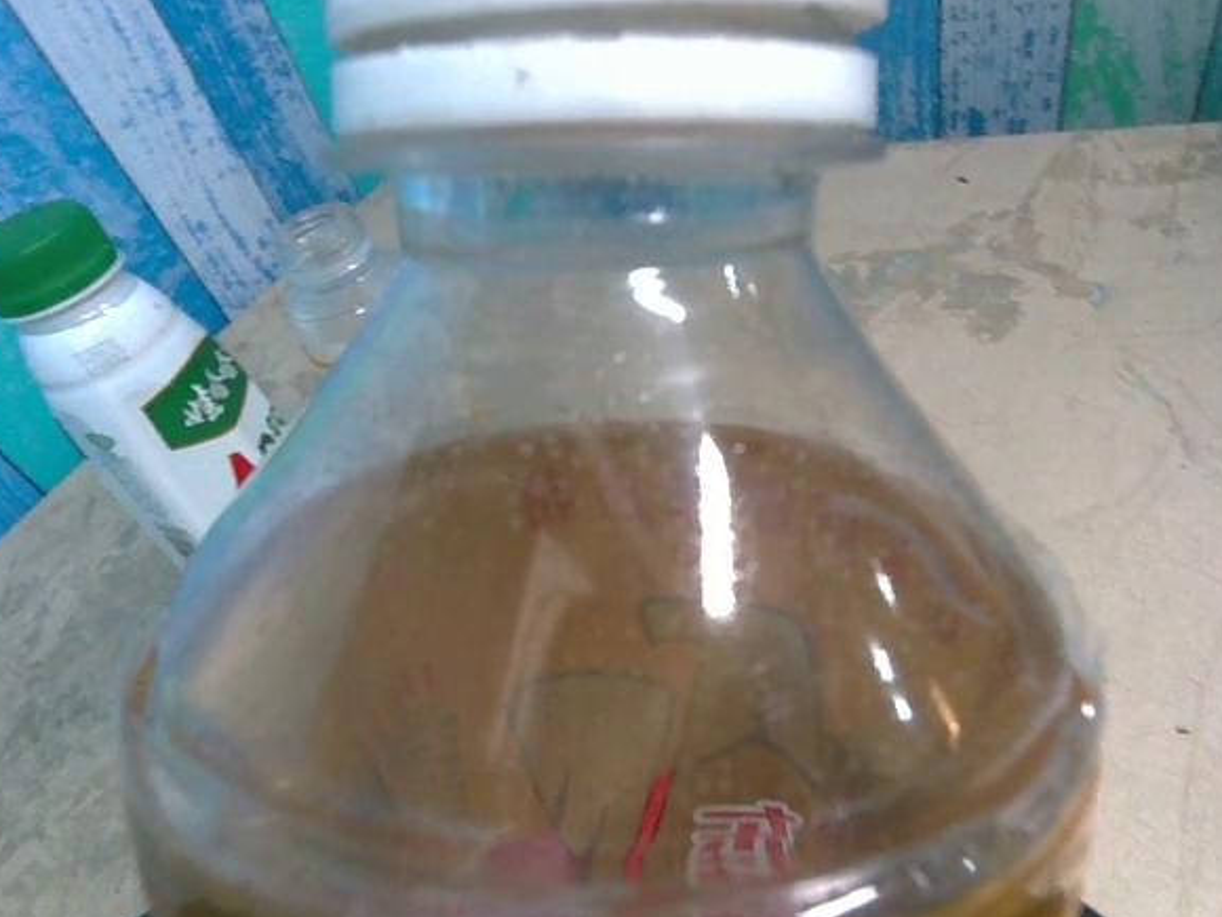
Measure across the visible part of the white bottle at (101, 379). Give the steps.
Actual size ≈ 5.2 cm
Endpoints: (56, 416), (184, 313)
Size in the image = √((184 − 56)² + (416 − 313)²) = 164 px
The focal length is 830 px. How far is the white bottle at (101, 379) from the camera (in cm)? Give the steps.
Depth = focal length × actual size ÷ size in the image = 830 × 5.2 ÷ 164 = 26.3 cm
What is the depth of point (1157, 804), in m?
0.24
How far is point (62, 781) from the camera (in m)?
0.35
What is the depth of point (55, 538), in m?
0.49
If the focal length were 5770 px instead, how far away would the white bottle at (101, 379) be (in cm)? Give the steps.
Depth = focal length × actual size ÷ size in the image = 5770 × 5.2 ÷ 164 = 183.0 cm
